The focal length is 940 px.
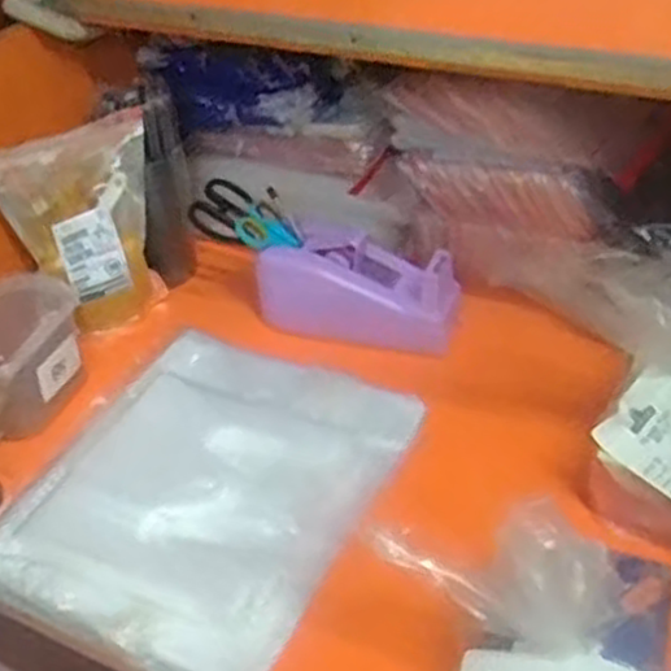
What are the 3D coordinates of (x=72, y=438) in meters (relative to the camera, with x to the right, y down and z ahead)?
(-0.237, 0.092, 0.844)

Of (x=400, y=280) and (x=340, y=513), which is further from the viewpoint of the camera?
(x=400, y=280)

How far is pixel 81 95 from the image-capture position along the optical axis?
3.008 ft

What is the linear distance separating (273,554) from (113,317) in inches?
14.27

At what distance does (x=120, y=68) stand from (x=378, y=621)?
617mm

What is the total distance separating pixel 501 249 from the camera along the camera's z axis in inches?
37.02

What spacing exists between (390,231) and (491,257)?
0.424 ft

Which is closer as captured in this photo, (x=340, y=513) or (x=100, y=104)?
(x=340, y=513)

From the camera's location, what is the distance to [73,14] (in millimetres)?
864

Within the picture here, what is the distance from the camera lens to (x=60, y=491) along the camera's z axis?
791 mm

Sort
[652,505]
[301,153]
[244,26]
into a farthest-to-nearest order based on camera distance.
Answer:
[301,153]
[244,26]
[652,505]

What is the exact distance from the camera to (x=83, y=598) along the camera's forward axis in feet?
2.281

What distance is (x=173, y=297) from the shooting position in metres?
1.034

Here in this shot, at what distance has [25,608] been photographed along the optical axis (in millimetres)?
698

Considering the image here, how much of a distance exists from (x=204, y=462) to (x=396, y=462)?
0.162 m

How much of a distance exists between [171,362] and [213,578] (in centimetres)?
26.1

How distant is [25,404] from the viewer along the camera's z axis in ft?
2.786

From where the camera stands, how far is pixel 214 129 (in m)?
1.002

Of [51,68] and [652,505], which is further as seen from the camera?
[51,68]

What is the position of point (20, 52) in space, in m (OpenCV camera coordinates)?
(-0.287, -0.257, 0.841)

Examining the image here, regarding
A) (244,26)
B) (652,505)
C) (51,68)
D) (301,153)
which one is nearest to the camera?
(652,505)

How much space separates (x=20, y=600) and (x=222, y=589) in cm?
15.4

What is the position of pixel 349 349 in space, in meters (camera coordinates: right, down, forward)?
(0.014, 0.014, 0.929)
